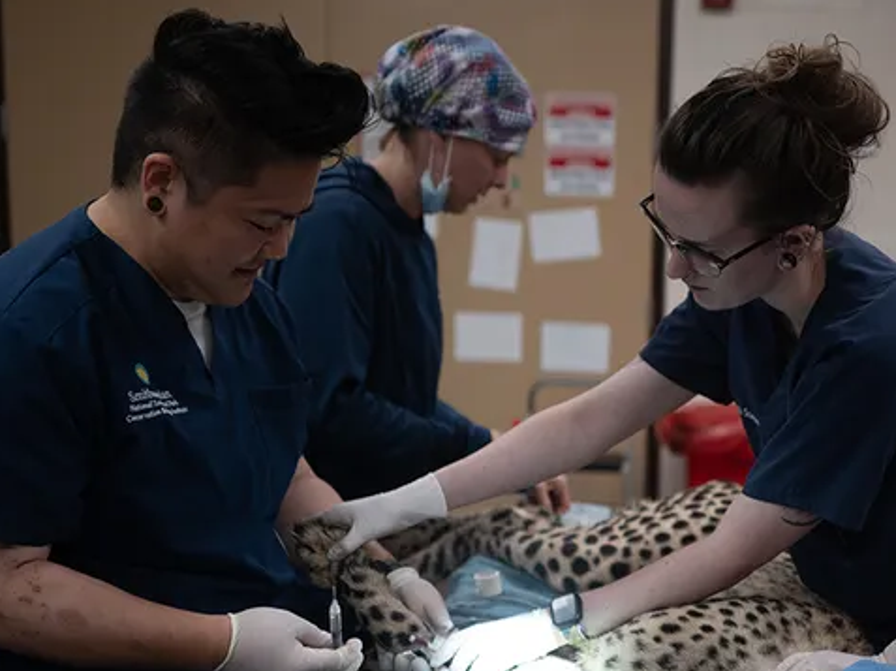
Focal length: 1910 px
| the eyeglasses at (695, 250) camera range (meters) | 2.06 |
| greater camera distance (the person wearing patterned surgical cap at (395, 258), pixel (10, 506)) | person wearing patterned surgical cap at (395, 258) |
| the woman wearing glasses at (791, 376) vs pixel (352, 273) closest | woman wearing glasses at (791, 376) |
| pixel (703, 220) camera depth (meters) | 2.03 |
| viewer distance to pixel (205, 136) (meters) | 1.88 |
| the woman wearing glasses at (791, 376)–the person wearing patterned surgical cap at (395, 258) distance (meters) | 0.78 |
